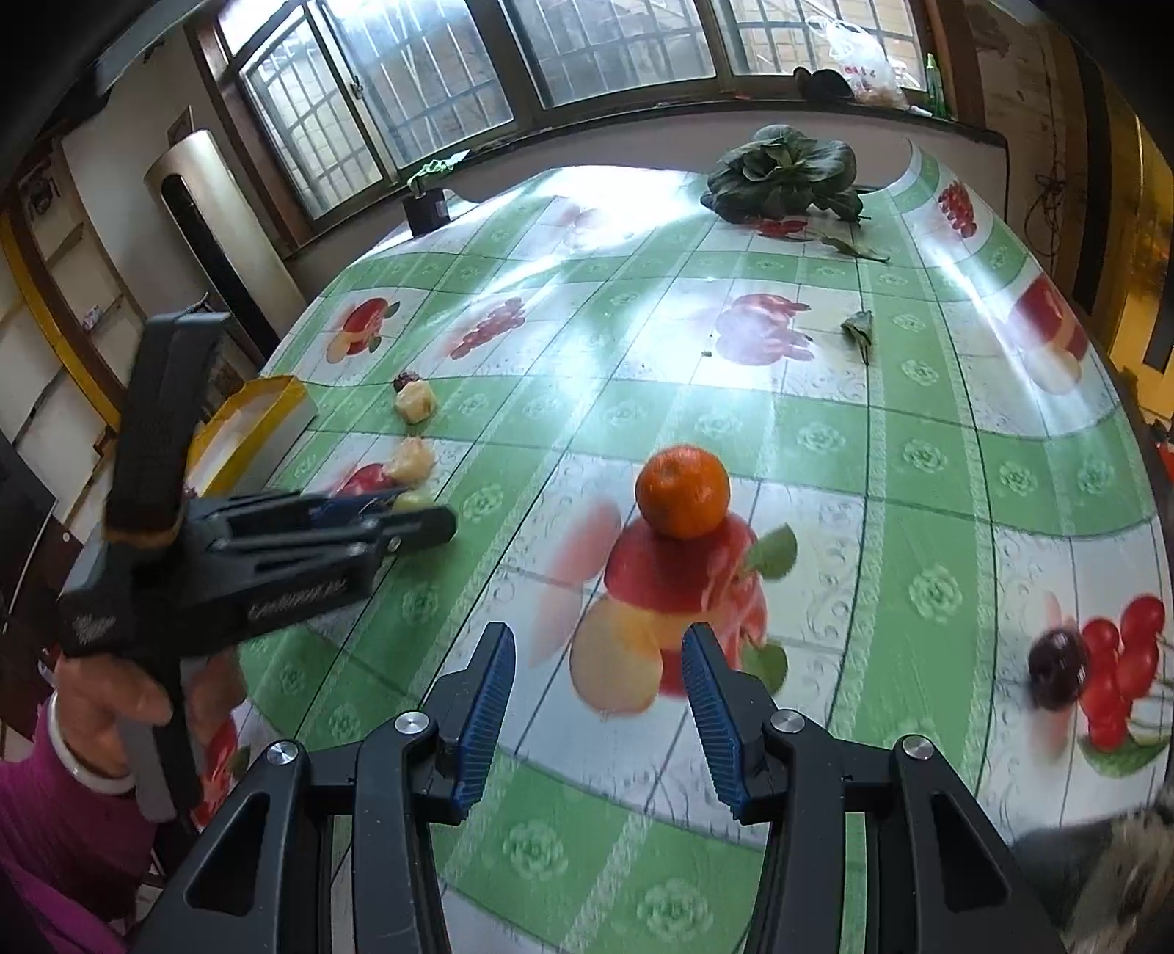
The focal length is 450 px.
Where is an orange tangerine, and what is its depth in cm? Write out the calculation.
Position in the image: (683, 492)
Opposite edges: (635, 492), (730, 492)
Size in the image = 730 - 635 = 95 px
Actual size ≈ 3.5 cm
Distance = focal length * actual size / size in the image = 450 * 3.5 / 95 = 16.6 cm
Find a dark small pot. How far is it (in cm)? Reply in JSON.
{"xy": [426, 206], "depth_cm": 46.5}
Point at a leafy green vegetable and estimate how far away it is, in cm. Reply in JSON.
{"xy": [786, 180], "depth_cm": 31.3}
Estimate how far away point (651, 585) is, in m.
0.167
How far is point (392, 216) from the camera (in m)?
1.303
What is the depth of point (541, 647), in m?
0.165
